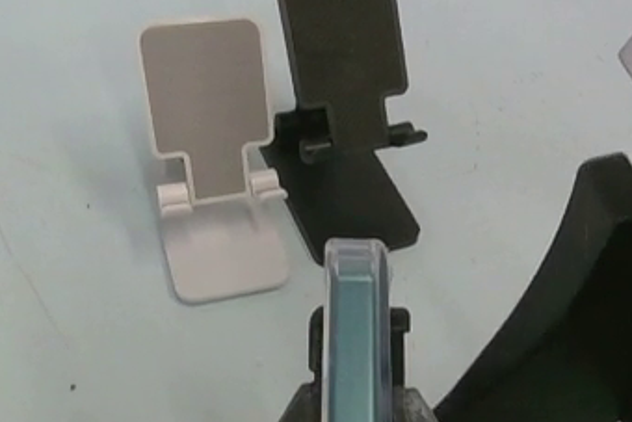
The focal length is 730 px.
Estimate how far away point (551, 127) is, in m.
0.538
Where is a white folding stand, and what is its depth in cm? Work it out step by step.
Pixel: (205, 65)
Edge pixels: (197, 21), (235, 296)
Size in pixels = sqrt((235 - 197)^2 + (296 - 21)^2) = 278 px
Physical size ≈ 14.5 cm
Distance = focal length * physical size / size in pixels = 730 * 14.5 / 278 = 38.1 cm
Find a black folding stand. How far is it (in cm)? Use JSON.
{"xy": [341, 21], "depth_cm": 39.1}
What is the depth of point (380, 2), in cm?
39.8
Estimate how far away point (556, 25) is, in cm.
61.8
